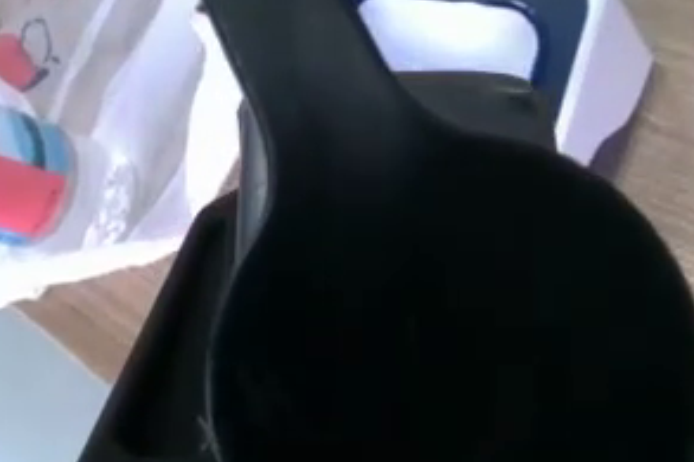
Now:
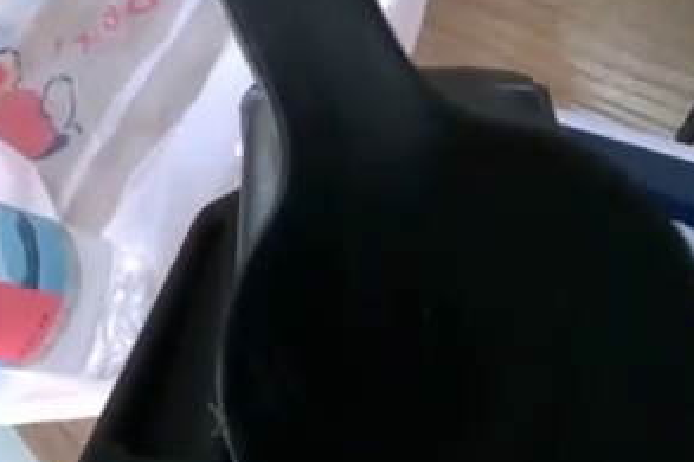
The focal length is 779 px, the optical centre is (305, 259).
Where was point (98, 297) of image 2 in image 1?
[94, 186]
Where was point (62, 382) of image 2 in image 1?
[73, 245]
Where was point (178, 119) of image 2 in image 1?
[141, 38]
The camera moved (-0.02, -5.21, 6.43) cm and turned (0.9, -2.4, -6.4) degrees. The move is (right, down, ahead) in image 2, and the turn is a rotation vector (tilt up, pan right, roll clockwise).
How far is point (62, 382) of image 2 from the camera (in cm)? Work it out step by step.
Same point in image 1: (73, 245)
Lens distortion: small
With the camera's turn undone = (73, 245) rotated by (-0.9, 2.4, 6.4) degrees = (110, 234)
Disparity in y = 234 - 382 = -148 px
Pixels from centre = 234 - 259 = -25 px
Depth = (focal length * move down - pixels from centre * move ahead) / disparity = (779 * (-5.21) - (-25) * 6.43) / (-148) = (-4058.59 - (-160.75)) / (-148) = -3897.84 / (-148) = 26.3 cm
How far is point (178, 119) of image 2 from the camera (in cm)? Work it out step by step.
Same point in image 1: (141, 38)
Lens distortion: small
With the camera's turn undone = (141, 38) rotated by (-0.9, 2.4, 6.4) degrees = (200, 38)
Disparity in y = 38 - 119 = -81 px
Pixels from centre = 38 - 259 = -221 px
Depth = (focal length * move down - pixels from centre * move ahead) / disparity = (779 * (-5.21) - (-221) * 6.43) / (-81) = (-4058.59 - (-1421.03)) / (-81) = -2637.56 / (-81) = 32.6 cm
